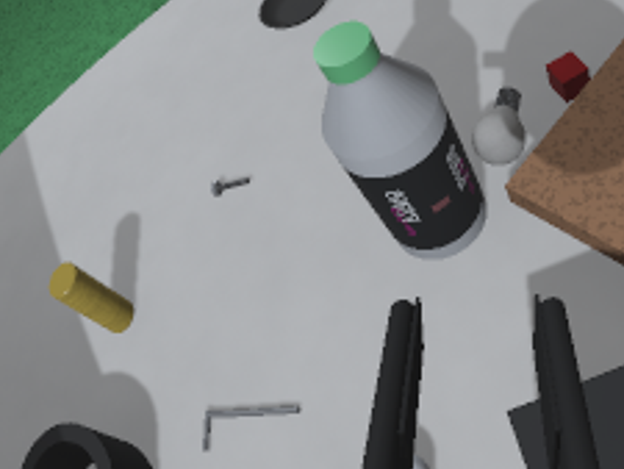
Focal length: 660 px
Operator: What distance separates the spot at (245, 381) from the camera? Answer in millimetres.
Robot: That's 447 millimetres.
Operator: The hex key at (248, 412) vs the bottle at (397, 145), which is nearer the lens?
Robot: Closer: the bottle
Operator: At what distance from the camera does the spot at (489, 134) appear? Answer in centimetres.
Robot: 41.0 centimetres.
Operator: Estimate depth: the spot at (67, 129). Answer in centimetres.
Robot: 70.0 centimetres, roughly.
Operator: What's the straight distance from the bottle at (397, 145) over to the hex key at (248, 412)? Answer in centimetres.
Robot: Roughly 20.9 centimetres.
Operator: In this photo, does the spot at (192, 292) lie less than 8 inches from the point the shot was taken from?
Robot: no
